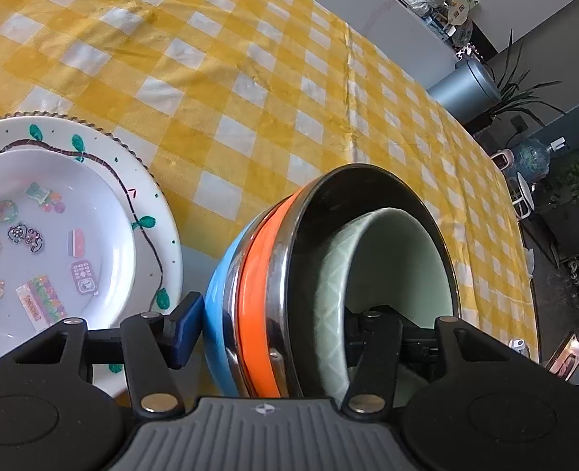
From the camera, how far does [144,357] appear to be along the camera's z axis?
0.248ft

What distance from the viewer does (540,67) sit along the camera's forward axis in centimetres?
151.8

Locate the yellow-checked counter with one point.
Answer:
(215,89)

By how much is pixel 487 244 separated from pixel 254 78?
40.5 cm

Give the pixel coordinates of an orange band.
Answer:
(260,279)

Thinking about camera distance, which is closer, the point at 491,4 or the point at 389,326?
the point at 389,326

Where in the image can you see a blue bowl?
(220, 293)

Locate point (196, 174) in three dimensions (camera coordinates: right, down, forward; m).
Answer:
(-0.057, -0.038, 0.211)

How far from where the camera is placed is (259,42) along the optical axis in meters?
0.304

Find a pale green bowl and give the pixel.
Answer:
[395,260]

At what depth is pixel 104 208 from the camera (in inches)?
5.70

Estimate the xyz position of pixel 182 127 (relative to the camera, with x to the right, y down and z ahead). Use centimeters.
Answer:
(-7.0, -7.0, 21.6)

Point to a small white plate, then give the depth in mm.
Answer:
(31, 236), 124 mm

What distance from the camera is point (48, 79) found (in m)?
0.165

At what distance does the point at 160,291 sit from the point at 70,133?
3.67 inches

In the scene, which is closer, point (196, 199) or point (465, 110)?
point (196, 199)

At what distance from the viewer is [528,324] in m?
0.498

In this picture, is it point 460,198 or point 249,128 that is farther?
point 460,198

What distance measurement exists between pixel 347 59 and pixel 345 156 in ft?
0.559

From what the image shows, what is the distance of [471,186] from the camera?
0.507 meters

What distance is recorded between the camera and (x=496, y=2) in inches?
49.87

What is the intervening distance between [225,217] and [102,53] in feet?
0.478
